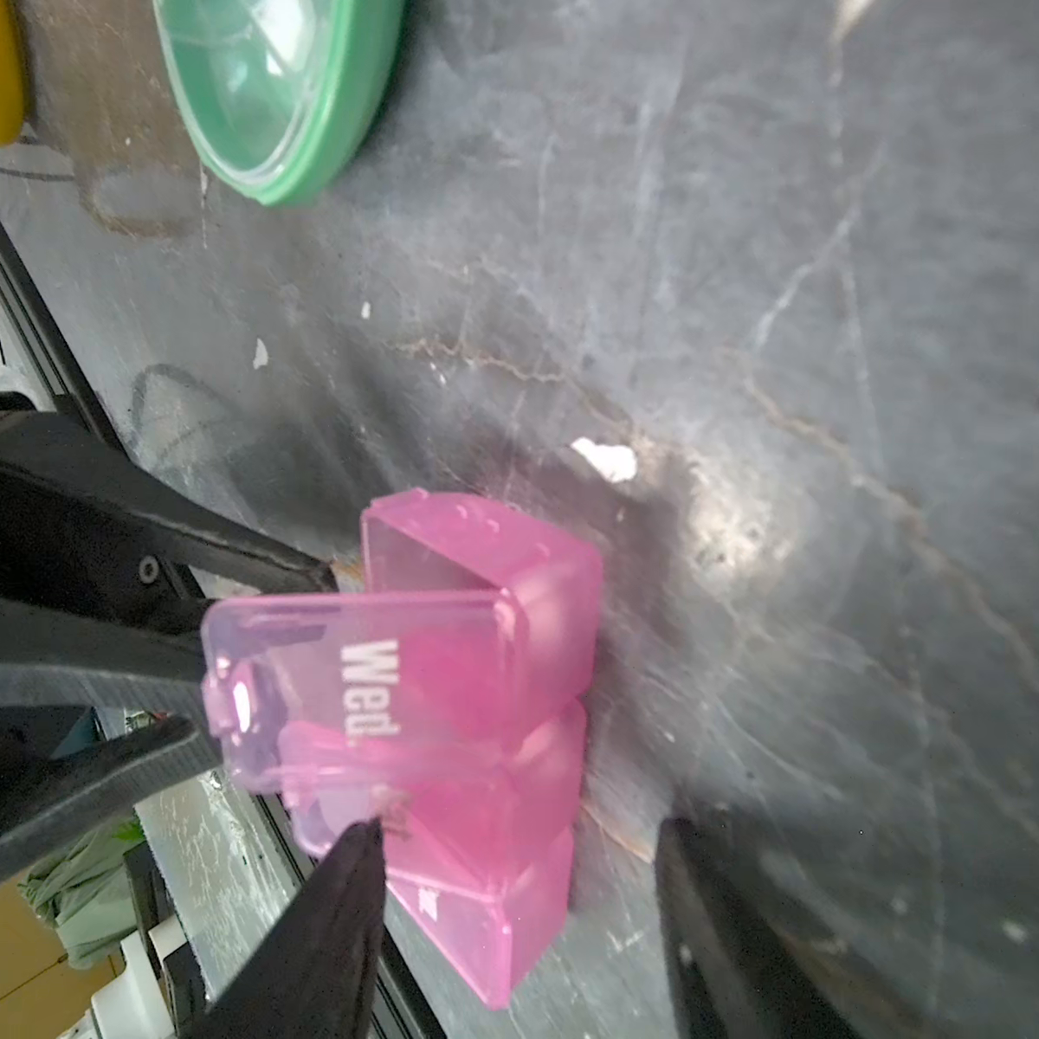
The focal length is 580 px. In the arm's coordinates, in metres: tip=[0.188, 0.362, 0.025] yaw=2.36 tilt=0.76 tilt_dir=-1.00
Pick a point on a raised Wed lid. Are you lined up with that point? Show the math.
Raised Wed lid: at (333, 693)
Going straight down, the gripper lands at: (522, 847)
Offset right in the picture ~ -0.018 m
Offset up in the picture ~ 0.030 m
Picture right, in the arm's axes = (cos(yaw), sin(yaw)) = (cos(2.36), sin(2.36)) = (-0.710, 0.704)
Picture up, in the arm's axes = (-sin(yaw), cos(yaw)) = (-0.704, -0.710)
Move = offset right * picture right + offset up * picture up = -0.018 * (-0.710, 0.704) + 0.030 * (-0.704, -0.710) = (-0.008, -0.034) m
New position = tip + move = (0.188, 0.362) + (-0.008, -0.034) = (0.180, 0.328) m
Length of the move = sqrt((-0.008)**2 + (-0.034)**2) = 0.035 m
Lined up (within 0.02 m)? 0.035 >= 0.02, so no
